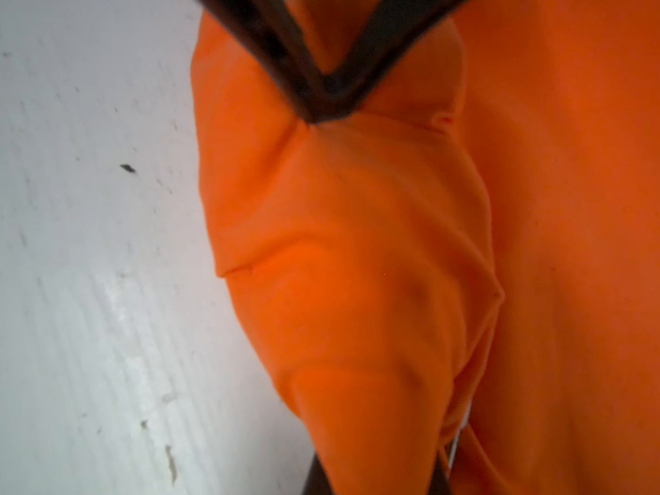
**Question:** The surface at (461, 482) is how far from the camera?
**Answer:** Its depth is about 105 millimeters.

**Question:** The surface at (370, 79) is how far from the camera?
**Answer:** Its depth is about 79 millimeters.

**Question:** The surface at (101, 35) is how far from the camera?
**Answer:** Its depth is about 119 millimeters.

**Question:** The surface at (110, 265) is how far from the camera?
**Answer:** Its depth is about 107 millimeters.

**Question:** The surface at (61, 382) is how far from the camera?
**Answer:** Its depth is about 101 millimeters.

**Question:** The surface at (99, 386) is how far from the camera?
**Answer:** Its depth is about 102 millimeters.

